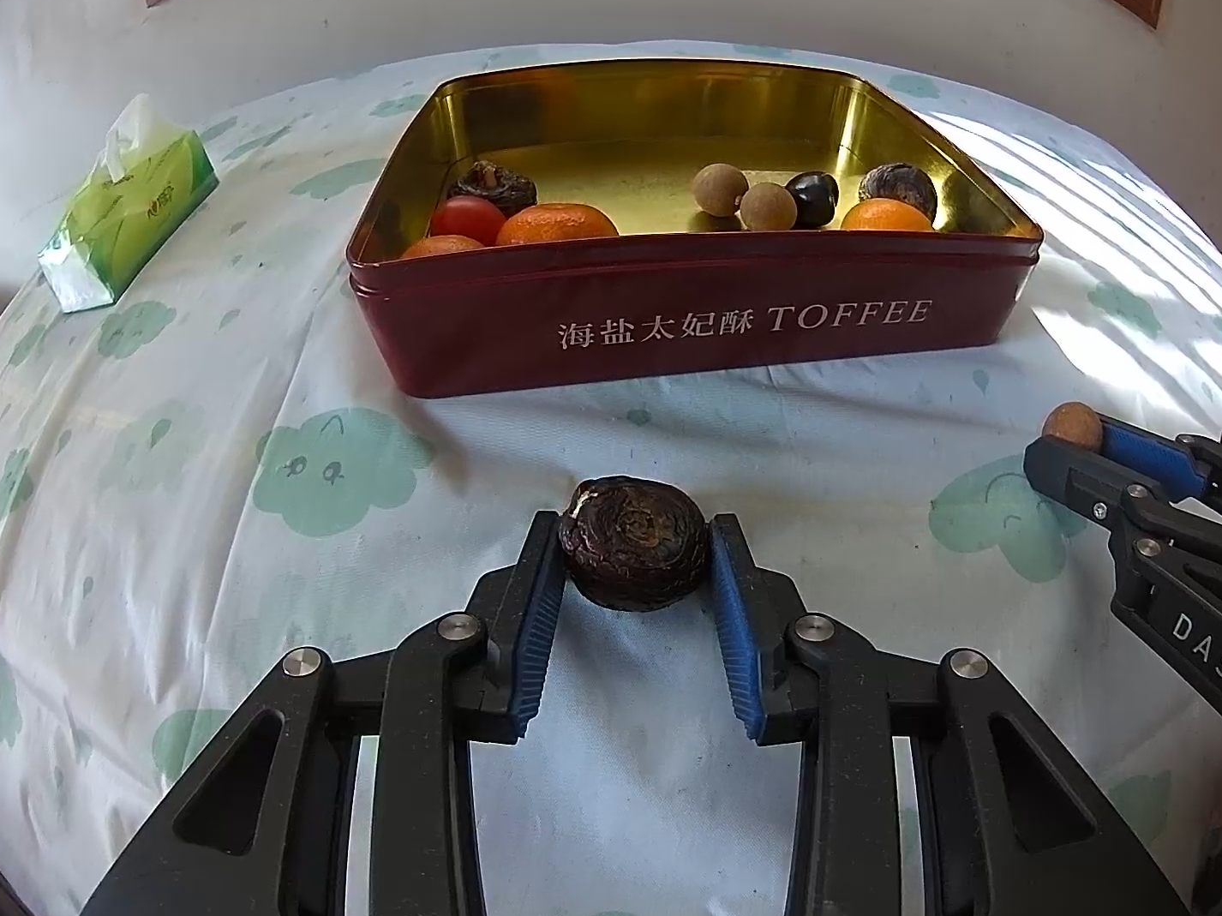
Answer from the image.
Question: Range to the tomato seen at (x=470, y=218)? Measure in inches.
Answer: about 7.0 inches

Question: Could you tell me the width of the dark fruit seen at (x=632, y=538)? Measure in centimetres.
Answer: about 3.2 centimetres

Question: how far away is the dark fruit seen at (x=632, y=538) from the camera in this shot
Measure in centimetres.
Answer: about 10.7 centimetres

